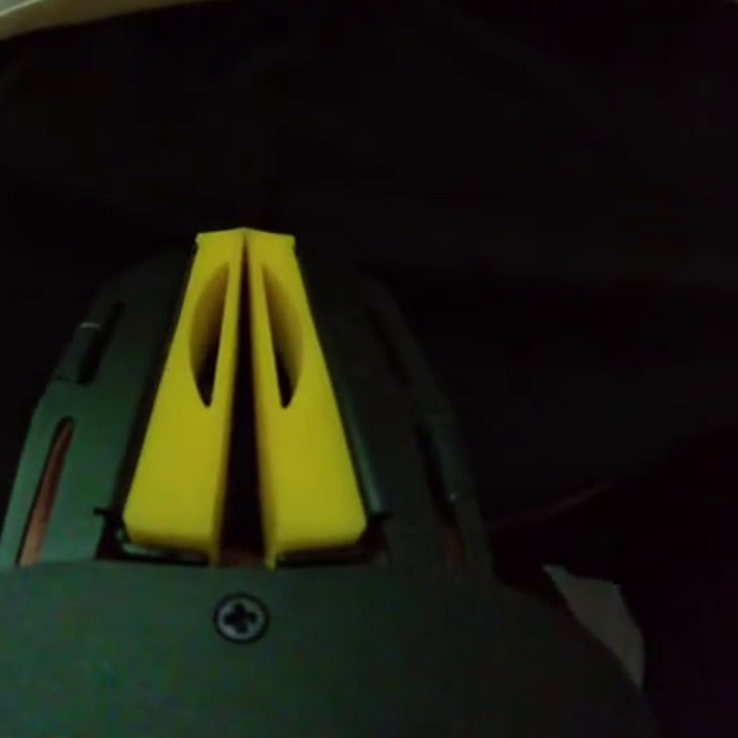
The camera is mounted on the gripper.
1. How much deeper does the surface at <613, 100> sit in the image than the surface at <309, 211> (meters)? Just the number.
0.05
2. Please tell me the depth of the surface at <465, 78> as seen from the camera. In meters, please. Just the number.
0.23
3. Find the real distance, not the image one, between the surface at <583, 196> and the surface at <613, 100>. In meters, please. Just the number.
0.08
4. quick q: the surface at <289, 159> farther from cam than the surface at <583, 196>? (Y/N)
N.
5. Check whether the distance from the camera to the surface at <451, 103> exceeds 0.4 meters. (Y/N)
N.
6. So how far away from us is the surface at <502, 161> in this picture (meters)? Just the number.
0.23
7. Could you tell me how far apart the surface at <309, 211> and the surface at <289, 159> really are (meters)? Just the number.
0.03
